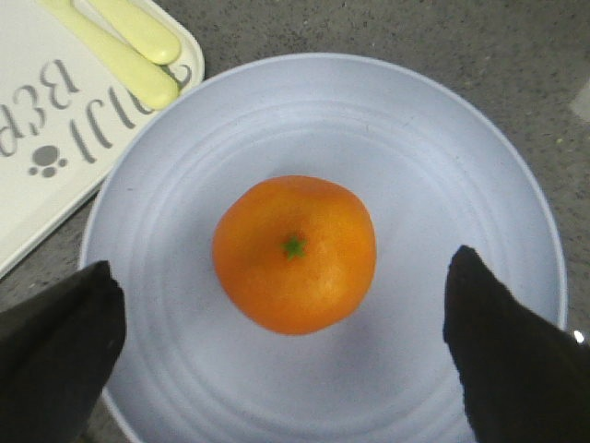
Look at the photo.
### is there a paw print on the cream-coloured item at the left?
yes, there is

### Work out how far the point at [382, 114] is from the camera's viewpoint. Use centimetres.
24 cm.

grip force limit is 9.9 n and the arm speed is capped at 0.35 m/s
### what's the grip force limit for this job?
9.9 n

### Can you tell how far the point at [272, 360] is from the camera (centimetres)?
22 cm.

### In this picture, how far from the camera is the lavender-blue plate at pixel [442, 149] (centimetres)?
24 cm.

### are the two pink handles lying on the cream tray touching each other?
the handles on the cream tray are pale yellow, not pink.

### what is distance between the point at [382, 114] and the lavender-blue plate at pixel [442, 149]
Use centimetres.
4 cm.

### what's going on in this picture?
an orange citrus fruit sits on a pale blue plate between two dark gripper fingers, with a cream tray holding pale yellow handles at the upper left on a speckled grey surface.

